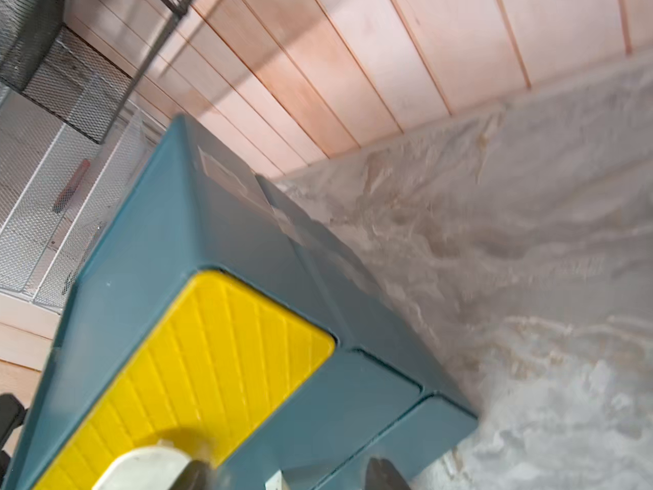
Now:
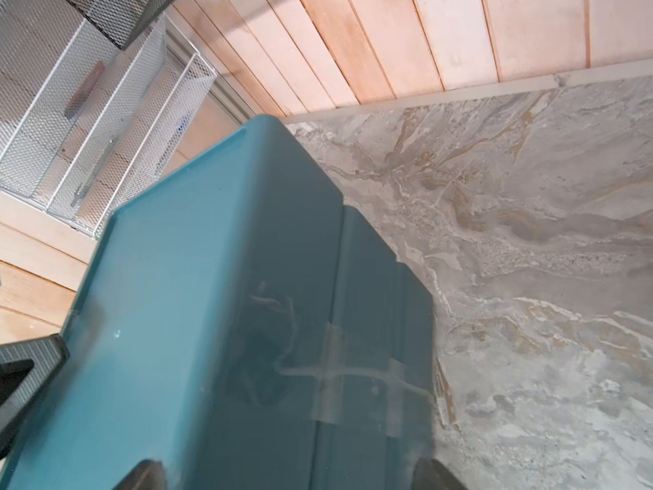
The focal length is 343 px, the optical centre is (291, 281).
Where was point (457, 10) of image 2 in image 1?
[397, 61]
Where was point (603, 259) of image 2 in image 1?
[583, 263]
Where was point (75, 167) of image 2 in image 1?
[61, 255]
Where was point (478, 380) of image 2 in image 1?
[479, 416]
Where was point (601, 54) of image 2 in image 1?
[538, 75]
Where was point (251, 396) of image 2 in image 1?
moved
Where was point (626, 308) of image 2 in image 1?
[619, 311]
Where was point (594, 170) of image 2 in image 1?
[554, 178]
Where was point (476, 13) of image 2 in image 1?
[415, 60]
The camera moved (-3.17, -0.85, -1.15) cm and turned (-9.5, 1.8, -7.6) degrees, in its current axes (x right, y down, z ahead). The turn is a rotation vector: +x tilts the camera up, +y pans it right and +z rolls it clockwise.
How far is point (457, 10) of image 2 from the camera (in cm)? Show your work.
In image 1: (397, 61)
Lens distortion: small, but non-square pixels can throw off triangulation
Depth ≈ 34.8 cm
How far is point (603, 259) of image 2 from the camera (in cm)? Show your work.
In image 1: (583, 263)
Lens distortion: small
Corrected for the turn = (583, 263) rotated by (9.5, -1.8, 7.6) degrees = (572, 244)
Shift in x = 572 - 603 = -31 px
Pixels from centre = 572 - 291 = 281 px
Depth = (focal length * move right - pixels from centre * move ahead) / shift = (343 * (-3.17) - 281 * (-1.15)) / (-31) = (-1087.31 - (-323.15)) / (-31) = -764.16 / (-31) = 24.7 cm
